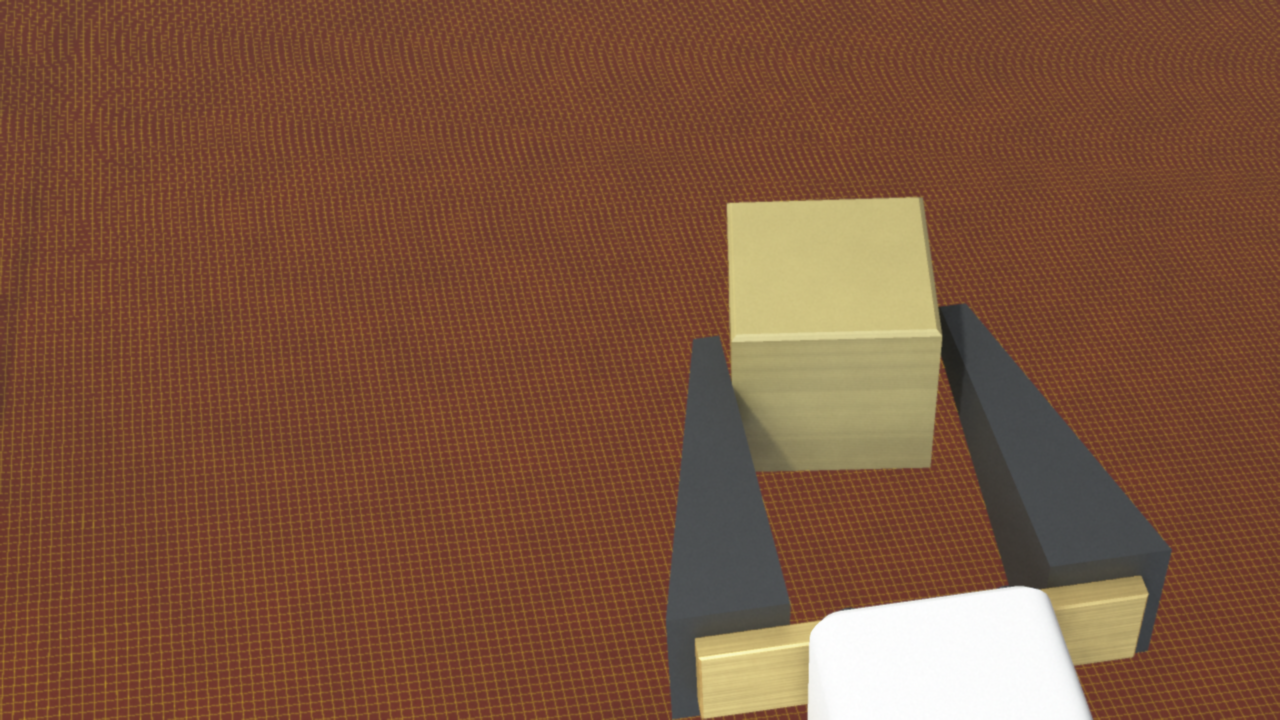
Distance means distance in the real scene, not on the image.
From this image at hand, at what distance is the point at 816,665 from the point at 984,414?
0.09 m

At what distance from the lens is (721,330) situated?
6.453 feet

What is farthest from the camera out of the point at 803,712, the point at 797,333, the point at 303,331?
the point at 303,331

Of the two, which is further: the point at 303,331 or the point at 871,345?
the point at 303,331

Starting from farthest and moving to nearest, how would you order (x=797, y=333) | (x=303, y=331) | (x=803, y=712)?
(x=303, y=331)
(x=803, y=712)
(x=797, y=333)

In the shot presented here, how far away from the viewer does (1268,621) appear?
1.72 metres

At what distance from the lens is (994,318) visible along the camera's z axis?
2.02m

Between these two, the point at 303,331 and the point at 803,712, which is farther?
the point at 303,331

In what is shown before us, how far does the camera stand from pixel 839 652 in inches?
15.47

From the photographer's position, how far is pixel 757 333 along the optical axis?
45.6 cm

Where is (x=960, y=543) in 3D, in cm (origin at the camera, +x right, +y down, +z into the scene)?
(29.5, 16.9, 176.0)

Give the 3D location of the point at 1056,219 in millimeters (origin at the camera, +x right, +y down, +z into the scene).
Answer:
(469, -158, 2159)

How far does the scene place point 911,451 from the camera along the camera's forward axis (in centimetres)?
48.4

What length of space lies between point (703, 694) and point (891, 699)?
50 millimetres

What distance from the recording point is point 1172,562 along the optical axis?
5.781ft

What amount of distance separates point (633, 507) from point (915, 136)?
28.41 inches

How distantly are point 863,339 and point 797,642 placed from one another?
0.269 feet

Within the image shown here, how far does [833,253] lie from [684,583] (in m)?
0.10

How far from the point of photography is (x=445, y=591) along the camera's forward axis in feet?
5.48

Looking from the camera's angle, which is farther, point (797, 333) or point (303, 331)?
point (303, 331)

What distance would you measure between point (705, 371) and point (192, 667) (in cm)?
120.6

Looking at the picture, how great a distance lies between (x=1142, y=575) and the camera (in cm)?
41.9

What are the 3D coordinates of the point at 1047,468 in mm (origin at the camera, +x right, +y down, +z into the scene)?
(93, 25, 436)
